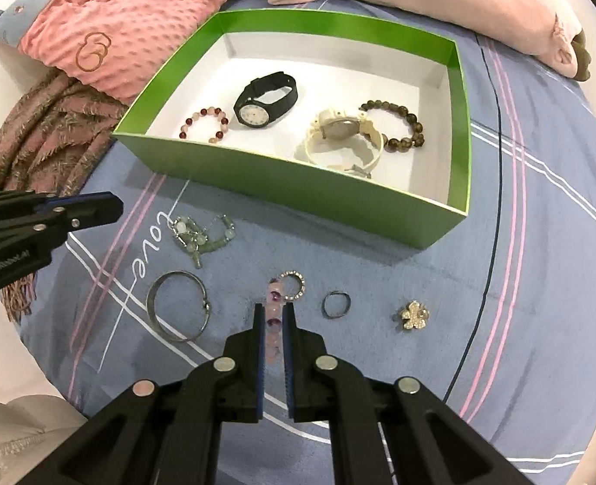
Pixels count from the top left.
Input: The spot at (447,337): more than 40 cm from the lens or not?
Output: no
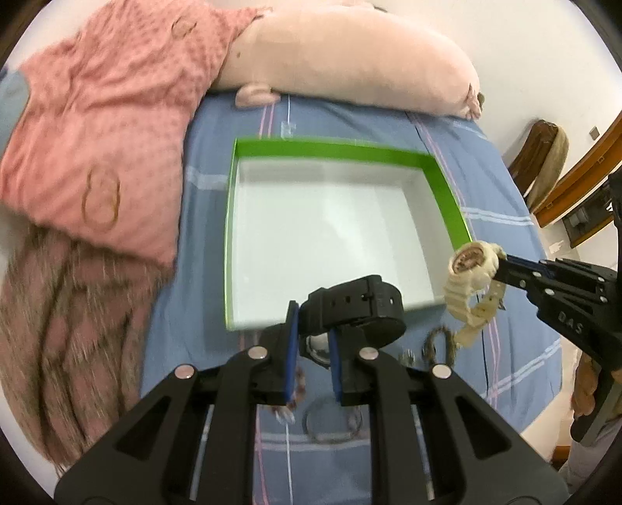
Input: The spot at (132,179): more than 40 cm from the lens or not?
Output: no
